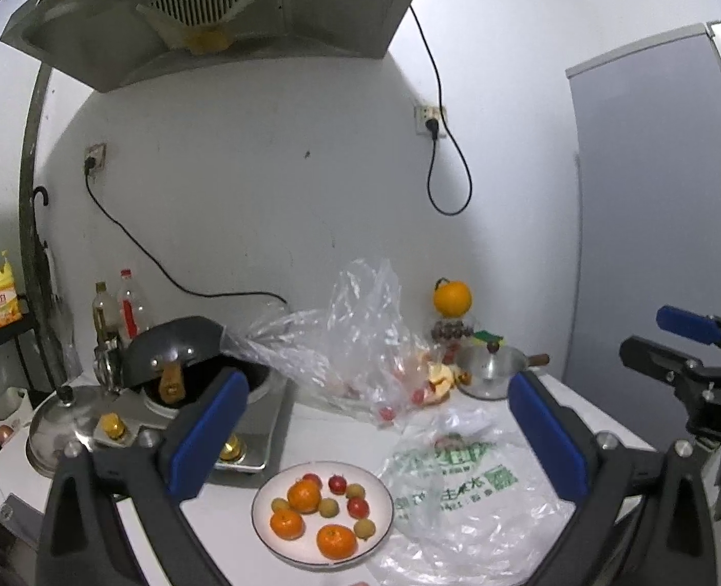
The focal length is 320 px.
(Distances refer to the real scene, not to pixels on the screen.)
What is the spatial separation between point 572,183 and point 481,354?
2.360ft

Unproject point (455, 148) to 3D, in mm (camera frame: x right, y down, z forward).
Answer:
(260, -402, 780)

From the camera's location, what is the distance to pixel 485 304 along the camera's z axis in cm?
88.9

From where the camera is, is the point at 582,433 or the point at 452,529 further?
the point at 452,529

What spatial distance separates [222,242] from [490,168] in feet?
2.521

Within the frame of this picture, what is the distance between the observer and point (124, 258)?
27.88 inches

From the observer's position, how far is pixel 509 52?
725 mm

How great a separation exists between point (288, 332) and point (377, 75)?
0.704m

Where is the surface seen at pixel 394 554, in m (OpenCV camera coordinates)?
(0.035, 0.303, 0.269)

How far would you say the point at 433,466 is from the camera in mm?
421

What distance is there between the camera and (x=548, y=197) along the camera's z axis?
848 millimetres

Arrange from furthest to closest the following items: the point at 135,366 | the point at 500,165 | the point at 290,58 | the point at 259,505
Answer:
1. the point at 500,165
2. the point at 290,58
3. the point at 135,366
4. the point at 259,505

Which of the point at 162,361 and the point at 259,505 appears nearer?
the point at 259,505

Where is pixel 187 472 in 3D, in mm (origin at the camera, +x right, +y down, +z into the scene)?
(-47, 48, 65)

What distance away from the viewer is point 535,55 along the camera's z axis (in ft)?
2.410

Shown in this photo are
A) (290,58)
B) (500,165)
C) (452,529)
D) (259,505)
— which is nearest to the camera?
(452,529)

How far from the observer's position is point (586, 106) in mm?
540

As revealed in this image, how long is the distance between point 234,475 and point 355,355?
291 millimetres

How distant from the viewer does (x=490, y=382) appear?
57.5cm

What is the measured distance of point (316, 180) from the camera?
0.752m

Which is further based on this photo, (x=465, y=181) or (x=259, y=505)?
(x=465, y=181)

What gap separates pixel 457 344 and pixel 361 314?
33.8 cm

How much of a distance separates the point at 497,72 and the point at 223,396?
107.7 cm
